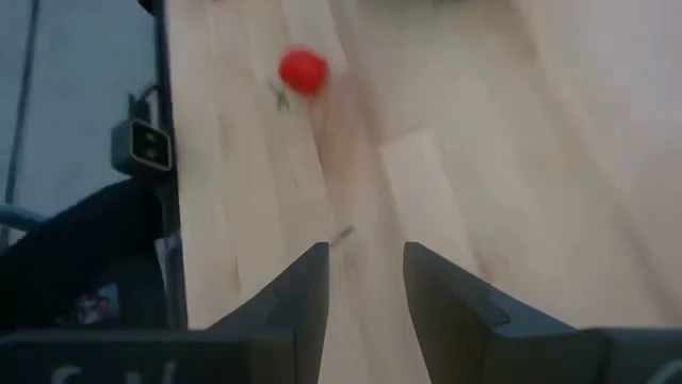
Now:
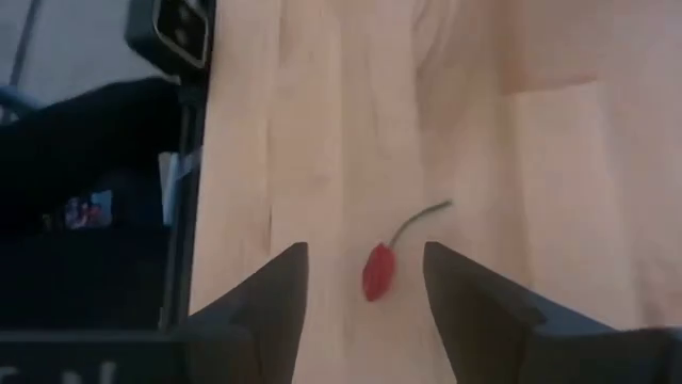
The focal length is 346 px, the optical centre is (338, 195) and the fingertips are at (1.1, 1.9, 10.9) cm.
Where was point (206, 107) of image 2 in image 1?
[178, 196]
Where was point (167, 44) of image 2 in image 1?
[141, 161]
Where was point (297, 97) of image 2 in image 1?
[241, 178]
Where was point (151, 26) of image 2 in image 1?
[129, 152]
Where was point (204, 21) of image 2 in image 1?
[166, 137]
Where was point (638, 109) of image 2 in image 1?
[457, 142]
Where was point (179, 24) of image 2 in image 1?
[148, 143]
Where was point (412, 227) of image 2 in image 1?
[333, 251]
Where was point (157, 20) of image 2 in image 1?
[132, 147]
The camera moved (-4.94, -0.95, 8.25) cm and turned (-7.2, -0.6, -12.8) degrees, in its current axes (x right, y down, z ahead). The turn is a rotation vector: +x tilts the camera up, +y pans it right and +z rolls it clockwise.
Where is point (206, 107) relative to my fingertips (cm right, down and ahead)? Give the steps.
In image 1: (178, 196)
Lens distortion: small, but the shift is too small to rely on once the turn is undone
Depth ≈ 25.8 cm
Right of the camera = (x − centre x) × depth / focal length = (206 − 338) × 25.8 / 346 = -9.8 cm
Down from the camera = (y − centre y) × depth / focal length = (107 − 195) × 25.8 / 346 = -6.6 cm
Offset = (right, down, depth) − fingertips = (-9.8, -6.6, 25.8) − (1.1, 1.9, 10.9) = (-10.9, -8.5, 14.9) cm
Would the fingertips close on that exact spot? no
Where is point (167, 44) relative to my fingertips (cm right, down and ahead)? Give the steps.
In image 1: (141, 161)
Lens distortion: small
Without the rotation = (141, 161) rotated by (7.2, 0.6, 12.8) degrees = (158, 73)
Parallax in y = 73 − 44 = 29 px
Pixels from centre = 73 − 195 = -122 px
Depth = (focal length × move down − pixels from centre × move ahead) / parallax = (346 × (-0.95) − (-122) × 8.25) / 29 = (-328.7 − (-1006.5)) / 29 = 677.8 / 29 = 23.4 cm
Right of the camera = (x − centre x) × depth / focal length = (167 − 338) × 23.4 / 346 = -11.6 cm
Down from the camera = (y − centre y) × depth / focal length = (44 − 195) × 23.4 / 346 = -10.2 cm
Offset = (right, down, depth) − fingertips = (-11.6, -10.2, 23.4) − (1.1, 1.9, 10.9) = (-12.7, -12.1, 12.5) cm
Would the fingertips close on that exact spot? no
